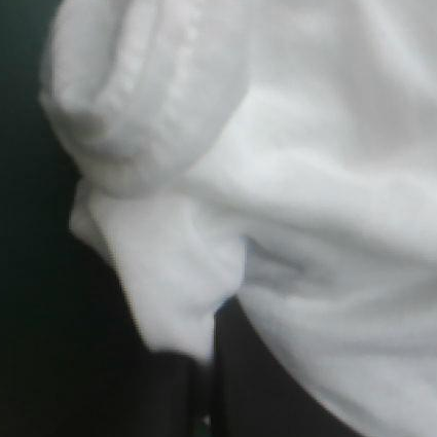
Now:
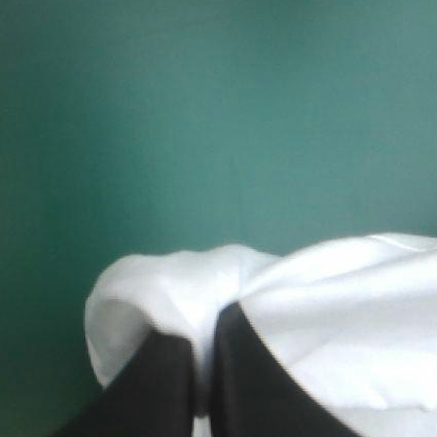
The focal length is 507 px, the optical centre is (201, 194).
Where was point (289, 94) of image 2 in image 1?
out of view
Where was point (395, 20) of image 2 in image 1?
out of view
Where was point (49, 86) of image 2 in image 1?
out of view
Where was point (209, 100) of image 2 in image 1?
out of view
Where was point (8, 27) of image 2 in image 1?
out of view
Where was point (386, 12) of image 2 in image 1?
out of view
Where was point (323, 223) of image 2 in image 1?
out of view
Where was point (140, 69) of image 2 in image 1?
out of view
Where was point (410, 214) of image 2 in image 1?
out of view
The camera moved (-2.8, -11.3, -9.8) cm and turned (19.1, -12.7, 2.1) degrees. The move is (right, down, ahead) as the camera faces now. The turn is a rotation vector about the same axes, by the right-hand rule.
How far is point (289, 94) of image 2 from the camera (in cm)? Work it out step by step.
Same point in image 1: out of view, so can't triangulate
Estimated depth ≈ 28.4 cm
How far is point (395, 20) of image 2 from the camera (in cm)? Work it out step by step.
Same point in image 1: out of view, so can't triangulate
Estimated depth ≈ 29.9 cm
